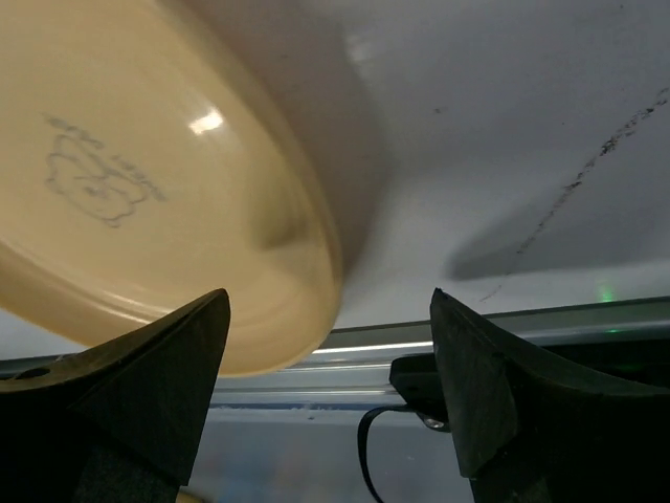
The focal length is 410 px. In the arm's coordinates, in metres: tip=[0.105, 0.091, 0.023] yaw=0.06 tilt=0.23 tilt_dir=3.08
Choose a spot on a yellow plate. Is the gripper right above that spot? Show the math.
Yellow plate: at (159, 186)
Where the gripper would land: (337, 273)
Error right in the picture ≈ -0.067 m
Error up in the picture ≈ 0.027 m
Picture right, in the arm's axes = (cos(yaw), sin(yaw)) = (cos(0.06), sin(0.06)) = (0.998, 0.060)
Picture up, in the arm's axes = (-sin(yaw), cos(yaw)) = (-0.060, 0.998)
Move = error right × picture right + error up × picture up = -0.067 × (0.998, 0.060) + 0.027 × (-0.060, 0.998) = (-0.068, 0.023) m
Goal = tip + move = (0.105, 0.091) + (-0.068, 0.023) = (0.037, 0.114) m
Distance to move = √((-0.068)² + 0.023²) = 0.072 m
Lined up (within 0.02 m)? 0.072 ≥ 0.02, so no
